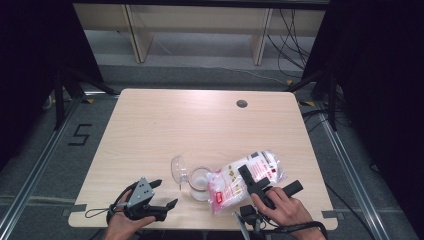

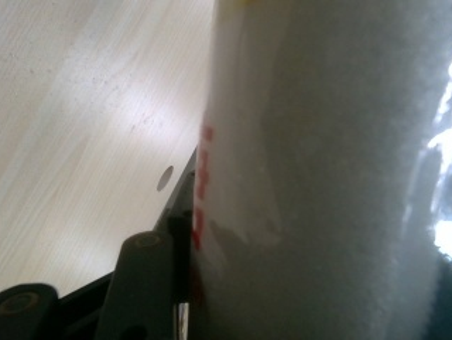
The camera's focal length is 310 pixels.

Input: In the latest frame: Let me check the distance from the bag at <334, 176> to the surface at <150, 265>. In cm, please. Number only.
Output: 4.5
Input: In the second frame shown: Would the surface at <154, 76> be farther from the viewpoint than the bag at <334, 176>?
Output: Yes.
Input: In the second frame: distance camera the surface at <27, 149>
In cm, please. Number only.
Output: 22.3
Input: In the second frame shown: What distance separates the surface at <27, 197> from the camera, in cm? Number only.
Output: 24.8
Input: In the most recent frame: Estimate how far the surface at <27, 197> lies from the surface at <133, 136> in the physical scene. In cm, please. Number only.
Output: 13.8
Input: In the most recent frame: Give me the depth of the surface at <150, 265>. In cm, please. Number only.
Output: 7.0
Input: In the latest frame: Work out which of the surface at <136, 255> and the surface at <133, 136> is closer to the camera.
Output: surface at <136, 255>
